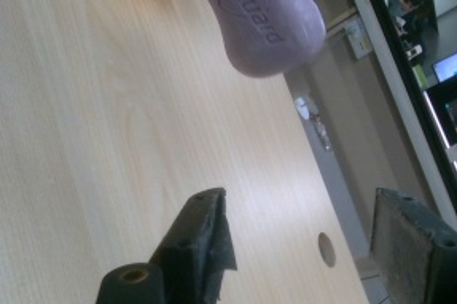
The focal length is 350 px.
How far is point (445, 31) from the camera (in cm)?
363.2
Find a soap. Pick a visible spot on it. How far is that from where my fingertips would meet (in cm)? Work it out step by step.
Where the fingertips would meet: pixel (294, 211), depth ≈ 11.2 cm
Soap: pixel (268, 27), depth ≈ 15.5 cm
Forward = object depth - fingertip depth = 15.5 - 11.2 = 4.3 cm
Right of the fingertips ≈ -0.8 cm
Down from the fingertips ≈ -8.0 cm
Total distance = √(forward² + right² + down²) = √(4.3² + (-0.8)² + (-8.0)²) = 9.1 cm
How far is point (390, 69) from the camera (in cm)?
150.9
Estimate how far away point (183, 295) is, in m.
0.071
